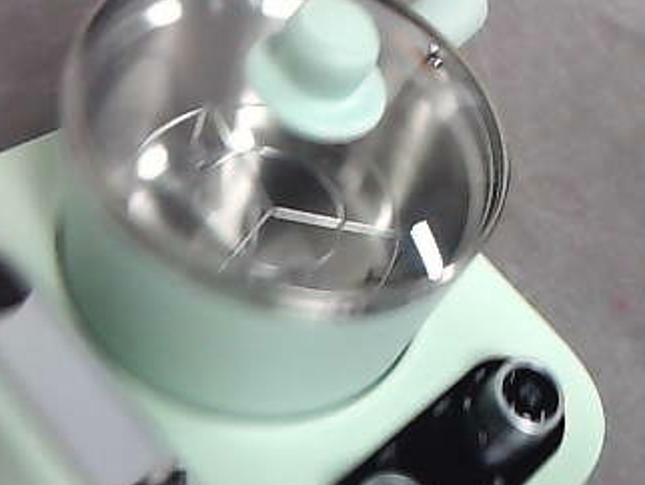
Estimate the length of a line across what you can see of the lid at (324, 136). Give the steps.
Actual size: about 15.8 cm
Endpoints: (62, 111), (502, 154)
Size in the image = sqrt((502 - 62)^2 + (154 - 111)^2) = 442 px
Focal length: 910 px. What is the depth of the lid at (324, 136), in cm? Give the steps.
Depth = focal length * actual size / size in the image = 910 * 15.8 / 442 = 32.5 cm
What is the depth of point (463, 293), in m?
0.42
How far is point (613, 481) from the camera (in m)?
0.46
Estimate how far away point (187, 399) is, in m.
0.34
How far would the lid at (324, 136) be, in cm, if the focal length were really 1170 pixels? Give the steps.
Depth = focal length * actual size / size in the image = 1170 * 15.8 / 442 = 41.8 cm
